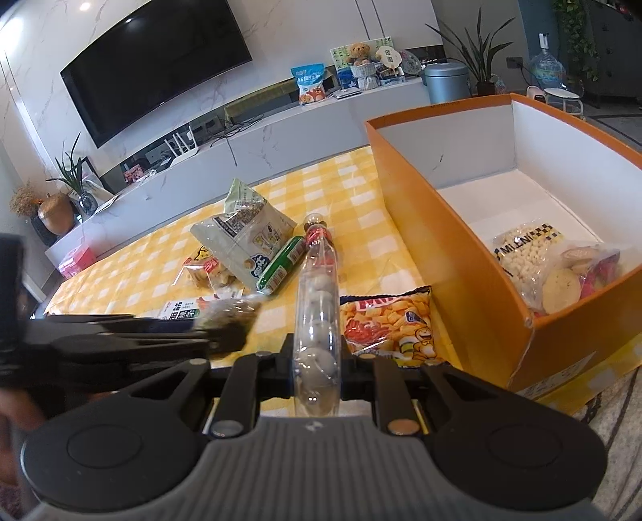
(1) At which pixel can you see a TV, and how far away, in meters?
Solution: (155, 63), 1.286 m
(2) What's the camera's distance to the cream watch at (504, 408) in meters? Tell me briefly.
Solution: This image doesn't seem to have a cream watch in it.
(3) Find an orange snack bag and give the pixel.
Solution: (392, 324)
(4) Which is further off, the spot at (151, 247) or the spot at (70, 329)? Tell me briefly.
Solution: The spot at (151, 247) is the more distant one.
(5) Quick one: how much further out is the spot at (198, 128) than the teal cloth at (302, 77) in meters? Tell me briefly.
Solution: This image doesn't seem to have a teal cloth in it.
